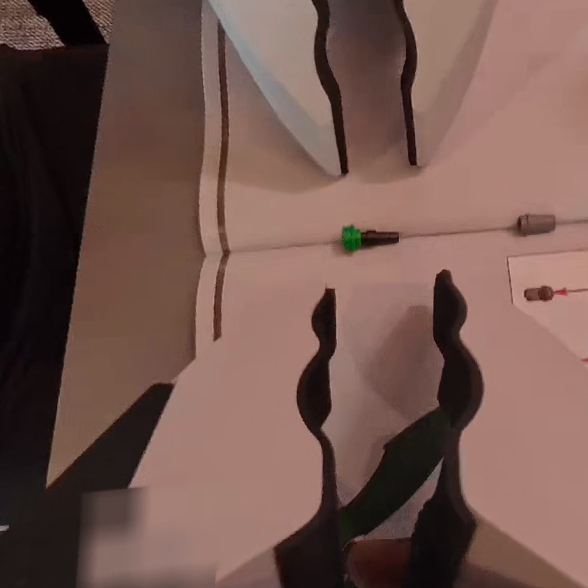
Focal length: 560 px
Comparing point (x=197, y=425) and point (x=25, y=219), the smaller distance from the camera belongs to point (x=197, y=425).
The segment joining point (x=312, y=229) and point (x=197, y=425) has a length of 0.095 meters.
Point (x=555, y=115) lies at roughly 0.159 meters from the camera.
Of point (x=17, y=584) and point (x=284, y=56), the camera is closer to point (x=17, y=584).
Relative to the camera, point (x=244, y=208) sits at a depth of 0.180 meters.
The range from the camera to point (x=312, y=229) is 0.172 meters.
